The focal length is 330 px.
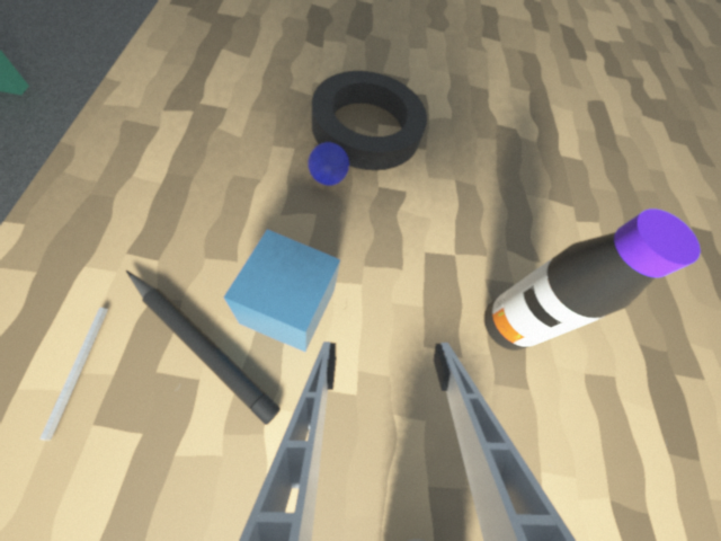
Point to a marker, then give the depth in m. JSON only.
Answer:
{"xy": [207, 351], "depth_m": 0.219}

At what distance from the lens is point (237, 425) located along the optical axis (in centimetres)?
21.4

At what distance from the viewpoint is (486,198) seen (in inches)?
13.05

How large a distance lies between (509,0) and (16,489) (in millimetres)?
766

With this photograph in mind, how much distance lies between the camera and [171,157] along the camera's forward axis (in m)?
0.30

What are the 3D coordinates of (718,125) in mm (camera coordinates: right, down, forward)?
(483, -195, 452)

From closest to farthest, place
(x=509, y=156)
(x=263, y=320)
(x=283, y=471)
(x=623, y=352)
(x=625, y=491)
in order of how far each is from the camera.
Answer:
1. (x=283, y=471)
2. (x=263, y=320)
3. (x=625, y=491)
4. (x=623, y=352)
5. (x=509, y=156)

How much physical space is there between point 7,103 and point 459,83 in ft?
5.39

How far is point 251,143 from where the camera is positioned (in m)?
0.32

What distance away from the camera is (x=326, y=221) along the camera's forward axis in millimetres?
292

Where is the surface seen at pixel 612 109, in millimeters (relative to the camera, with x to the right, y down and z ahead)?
(325, -207, 432)

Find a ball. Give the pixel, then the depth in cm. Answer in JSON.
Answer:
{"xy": [328, 163], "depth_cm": 28.0}

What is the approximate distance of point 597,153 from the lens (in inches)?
15.28

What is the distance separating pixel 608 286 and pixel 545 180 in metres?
0.22

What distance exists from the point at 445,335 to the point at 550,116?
0.32m

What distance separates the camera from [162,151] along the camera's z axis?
300 millimetres

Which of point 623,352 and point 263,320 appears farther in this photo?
point 623,352

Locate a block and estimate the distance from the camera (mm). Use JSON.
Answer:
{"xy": [283, 290], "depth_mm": 203}

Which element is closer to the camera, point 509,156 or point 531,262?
point 531,262

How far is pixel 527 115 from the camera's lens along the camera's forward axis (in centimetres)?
40.1

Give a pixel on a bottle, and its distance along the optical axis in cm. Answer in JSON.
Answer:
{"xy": [590, 280], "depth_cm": 17.6}
